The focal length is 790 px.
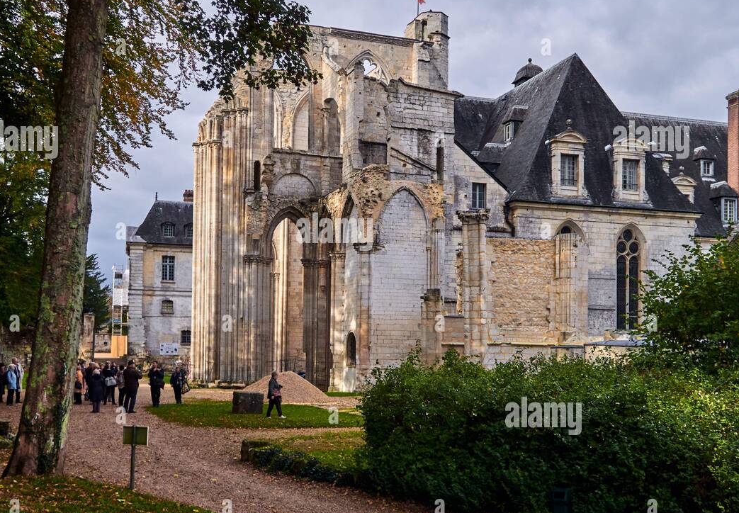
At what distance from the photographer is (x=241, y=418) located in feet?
65.9

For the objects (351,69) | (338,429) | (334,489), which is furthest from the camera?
(351,69)

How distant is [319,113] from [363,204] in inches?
439

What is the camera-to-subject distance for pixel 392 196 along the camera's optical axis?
2900cm

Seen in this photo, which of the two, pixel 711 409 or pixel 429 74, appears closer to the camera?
pixel 711 409

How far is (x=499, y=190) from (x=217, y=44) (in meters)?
24.2

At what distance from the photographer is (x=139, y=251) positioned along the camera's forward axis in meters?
56.5

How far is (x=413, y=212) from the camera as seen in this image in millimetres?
29338

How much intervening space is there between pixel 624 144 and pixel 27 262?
2672cm

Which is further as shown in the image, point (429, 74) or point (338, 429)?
point (429, 74)

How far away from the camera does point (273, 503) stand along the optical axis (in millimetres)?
10404

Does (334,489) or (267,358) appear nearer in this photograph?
(334,489)

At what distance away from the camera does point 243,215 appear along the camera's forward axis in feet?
116

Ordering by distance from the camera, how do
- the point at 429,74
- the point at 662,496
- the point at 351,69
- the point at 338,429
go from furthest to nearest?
the point at 429,74, the point at 351,69, the point at 338,429, the point at 662,496

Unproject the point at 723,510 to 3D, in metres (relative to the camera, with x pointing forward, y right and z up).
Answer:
(8.93, 3.90, -2.81)

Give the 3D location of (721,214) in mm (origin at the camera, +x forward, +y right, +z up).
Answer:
(41426, 17970, 2149)

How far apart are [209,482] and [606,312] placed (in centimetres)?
2754

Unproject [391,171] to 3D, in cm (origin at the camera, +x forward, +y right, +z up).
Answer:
(2894, 79, 308)

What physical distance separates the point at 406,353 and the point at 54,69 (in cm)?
1792

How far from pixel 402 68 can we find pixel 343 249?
12.6 meters

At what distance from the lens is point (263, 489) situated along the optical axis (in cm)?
1137

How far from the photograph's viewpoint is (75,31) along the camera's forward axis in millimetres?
9645

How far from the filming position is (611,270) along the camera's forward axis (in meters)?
36.6
